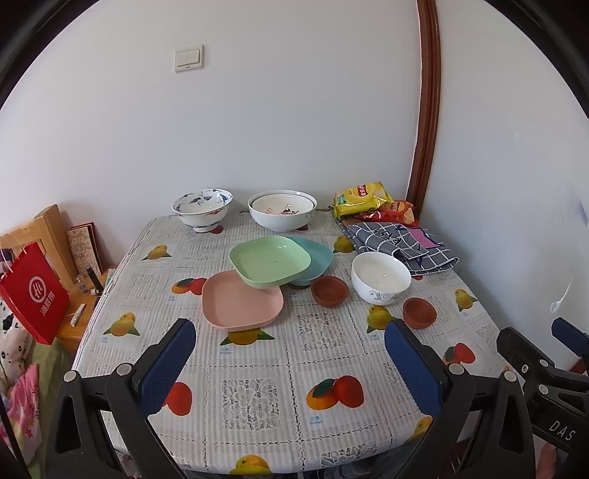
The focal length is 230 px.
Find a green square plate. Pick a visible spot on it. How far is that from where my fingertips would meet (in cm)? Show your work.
Where the fingertips would meet: pixel (290, 315), depth ~ 13.1 cm
Green square plate: pixel (270, 260), depth ~ 47.4 cm
Ahead = object depth - fingertip depth = 47.4 - 13.1 = 34.3 cm
Right of the fingertips ~ -4.2 cm
Down from the fingertips ~ -2.7 cm
Distance = sqrt(ahead**2 + right**2 + down**2) = sqrt(34.3**2 + (-4.2)**2 + (-2.7)**2) = 34.7 cm
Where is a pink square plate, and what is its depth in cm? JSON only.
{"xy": [241, 304], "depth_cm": 40.5}
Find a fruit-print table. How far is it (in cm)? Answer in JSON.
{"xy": [287, 354], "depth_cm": 33.3}
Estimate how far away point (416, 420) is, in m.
0.228
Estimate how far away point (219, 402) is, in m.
0.258
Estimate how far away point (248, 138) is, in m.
0.629
